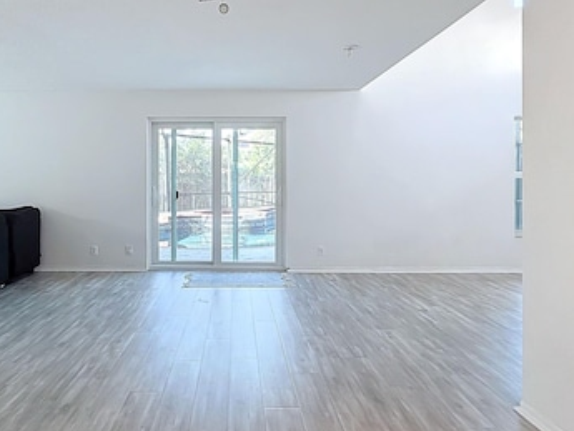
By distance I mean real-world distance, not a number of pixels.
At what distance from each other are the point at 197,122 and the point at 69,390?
448 centimetres

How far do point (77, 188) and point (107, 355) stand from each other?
3.71m

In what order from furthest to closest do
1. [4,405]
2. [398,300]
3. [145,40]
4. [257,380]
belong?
[398,300] → [145,40] → [257,380] → [4,405]

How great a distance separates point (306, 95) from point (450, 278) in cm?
298

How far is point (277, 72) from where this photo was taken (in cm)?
556

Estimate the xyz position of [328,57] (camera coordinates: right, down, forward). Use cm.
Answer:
(39, -155, 490)

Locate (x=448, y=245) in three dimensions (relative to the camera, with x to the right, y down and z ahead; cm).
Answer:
(209, 37, 704)

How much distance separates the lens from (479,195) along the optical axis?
277 inches

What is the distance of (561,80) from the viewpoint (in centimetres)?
254

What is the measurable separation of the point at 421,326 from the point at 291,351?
1335mm

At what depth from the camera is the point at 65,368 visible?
3.36 meters

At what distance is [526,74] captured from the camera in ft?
9.30

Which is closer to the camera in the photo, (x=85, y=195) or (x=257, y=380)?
(x=257, y=380)

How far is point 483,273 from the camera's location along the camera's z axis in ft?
23.0

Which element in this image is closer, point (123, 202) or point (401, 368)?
point (401, 368)

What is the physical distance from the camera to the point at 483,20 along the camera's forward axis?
6.91m

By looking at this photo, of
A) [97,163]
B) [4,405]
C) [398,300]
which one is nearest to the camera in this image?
[4,405]

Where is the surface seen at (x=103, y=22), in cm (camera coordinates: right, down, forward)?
(-140, -147, 361)

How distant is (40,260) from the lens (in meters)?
6.65

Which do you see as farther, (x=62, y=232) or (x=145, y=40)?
(x=62, y=232)

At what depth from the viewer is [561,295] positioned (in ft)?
8.64

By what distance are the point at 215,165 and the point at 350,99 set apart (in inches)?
80.7

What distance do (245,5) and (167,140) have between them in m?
3.83
